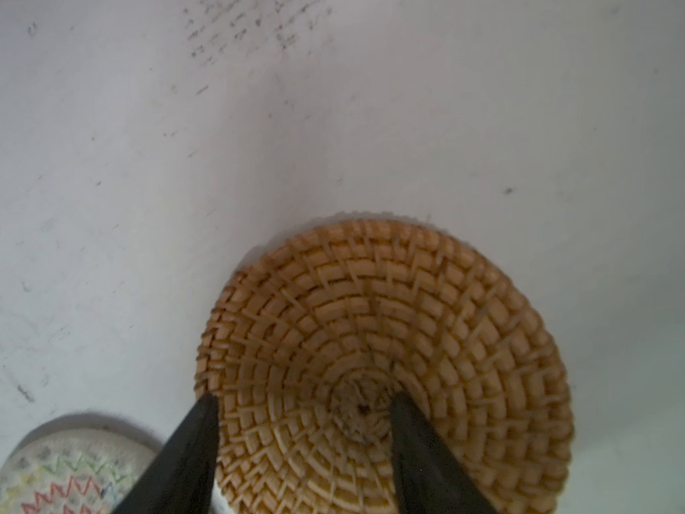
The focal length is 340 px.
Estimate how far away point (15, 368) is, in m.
0.126
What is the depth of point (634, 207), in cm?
8.6
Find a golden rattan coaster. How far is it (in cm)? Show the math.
Location: (423, 311)
Opposite edges: (196, 369), (565, 369)
Span in pixels = 565 - 196 = 369 px
Physical span: about 10.5 cm
Depth = focal length * physical span / span in pixels = 340 * 10.5 / 369 = 9.7 cm
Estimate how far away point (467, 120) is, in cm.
9.2
